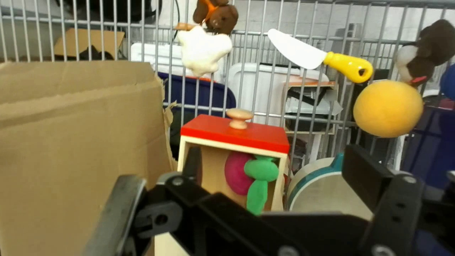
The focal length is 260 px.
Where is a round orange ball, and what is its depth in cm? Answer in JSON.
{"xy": [389, 102], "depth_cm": 27.6}
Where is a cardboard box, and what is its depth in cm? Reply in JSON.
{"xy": [86, 120], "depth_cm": 24.5}
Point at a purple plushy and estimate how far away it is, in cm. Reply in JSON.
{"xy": [239, 181], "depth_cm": 30.7}
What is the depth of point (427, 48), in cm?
27.1
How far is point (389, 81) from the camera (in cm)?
29.2
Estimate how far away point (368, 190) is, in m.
0.139
